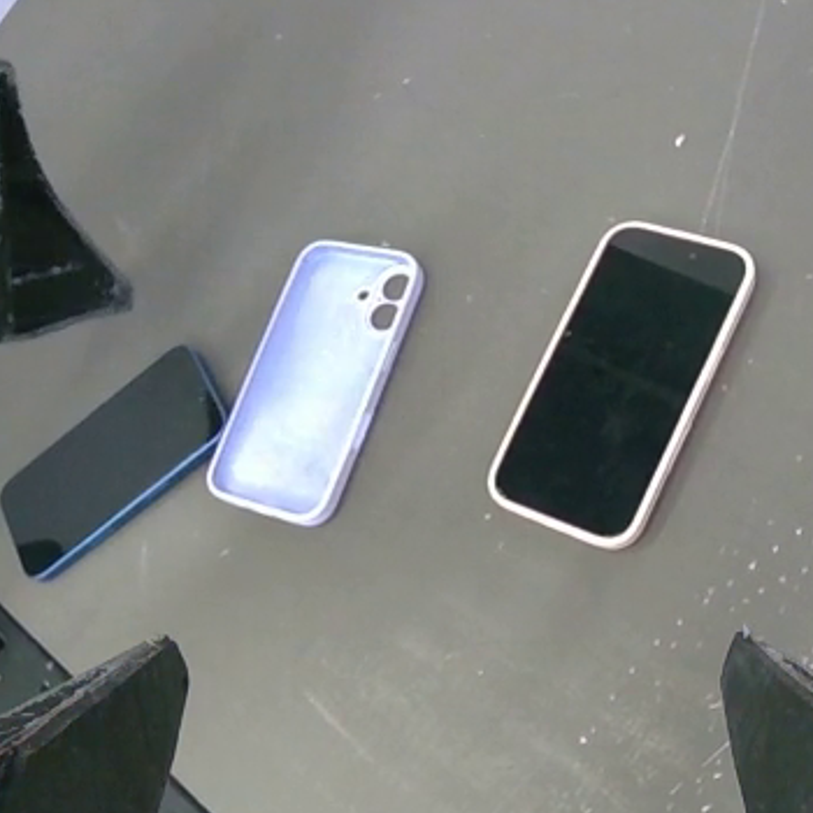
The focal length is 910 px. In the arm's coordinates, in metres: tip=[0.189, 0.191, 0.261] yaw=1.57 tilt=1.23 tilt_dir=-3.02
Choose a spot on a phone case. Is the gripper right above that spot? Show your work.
Phone case: at (333, 335)
Spot straight below the gripper: (651, 774)
Offset right in the picture ≈ -0.153 m
Offset up in the picture ≈ 0.228 m
Picture right, in the arm's axes = (cos(yaw), sin(yaw)) = (cos(1.57), sin(1.57)) = (0.001, 1.000)
Picture up, in the arm's axes = (-sin(yaw), cos(yaw)) = (-1.000, 0.001)
Move = offset right · picture right + offset up · picture up = -0.153 · (0.001, 1.000) + 0.228 · (-1.000, 0.001) = (-0.228, -0.153) m
New position = tip + move = (0.189, 0.191) + (-0.228, -0.153) = (-0.039, 0.038) m
Distance to move = √((-0.228)² + (-0.153)²) = 0.275 m
Lined up (within 0.02 m)? 0.275 ≥ 0.02, so no
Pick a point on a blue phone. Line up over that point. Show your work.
Blue phone: at (138, 444)
Spot straight below the gripper: (651, 774)
Offset right in the picture ≈ -0.269 m
Offset up in the picture ≈ 0.180 m
Picture right, in the arm's axes = (cos(yaw), sin(yaw)) = (cos(1.57), sin(1.57)) = (0.001, 1.000)
Picture up, in the arm's axes = (-sin(yaw), cos(yaw)) = (-1.000, 0.001)
Move = offset right · picture right + offset up · picture up = -0.269 · (0.001, 1.000) + 0.180 · (-1.000, 0.001) = (-0.180, -0.269) m
New position = tip + move = (0.189, 0.191) + (-0.180, -0.269) = (0.009, -0.078) m
Distance to move = √((-0.180)² + (-0.269)²) = 0.324 m
Already lined up (within 0.02 m)? 0.324 ≥ 0.02, so no
